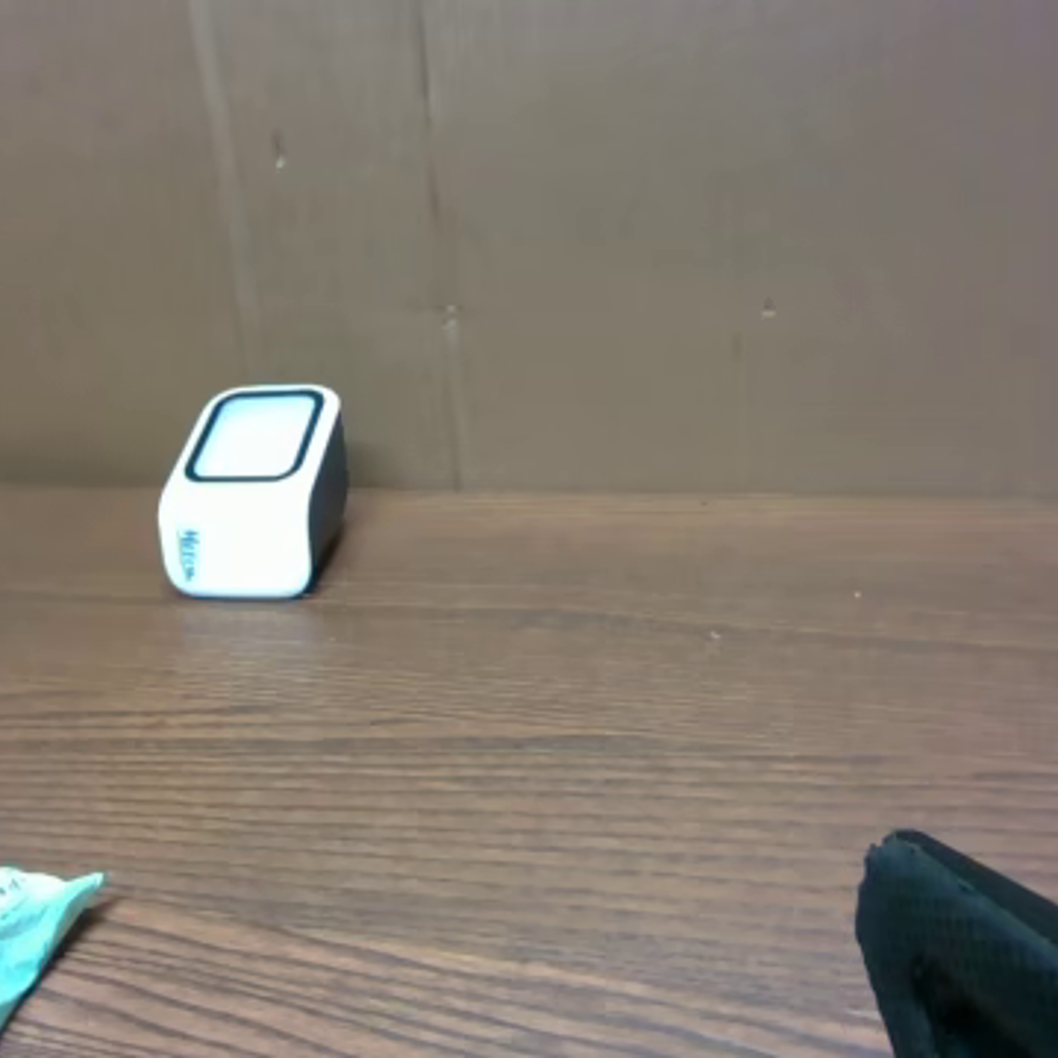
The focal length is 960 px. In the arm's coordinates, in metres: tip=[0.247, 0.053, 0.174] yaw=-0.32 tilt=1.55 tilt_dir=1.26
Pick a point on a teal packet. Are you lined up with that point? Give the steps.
Teal packet: at (16, 912)
Spot straight below the gripper: below the image
Gap right in the image: about -0.156 m
Gap up in the image: about 0.165 m
Image right, in the arm's axes = (cos(yaw), sin(yaw)) = (cos(-0.32), sin(-0.32)) = (0.949, -0.315)
Image up, in the arm's axes = (-sin(yaw), cos(yaw)) = (0.315, 0.949)
Move = gap right * image right + gap up * image up = -0.156 * (0.949, -0.315) + 0.165 * (0.315, 0.949) = (-0.096, 0.206) m
New position = tip + move = (0.247, 0.053) + (-0.096, 0.206) = (0.151, 0.259) m
Distance to move = sqrt((-0.096)^2 + 0.206^2) = 0.227 m
Lined up (within 0.02 m)? 0.227 >= 0.02, so no
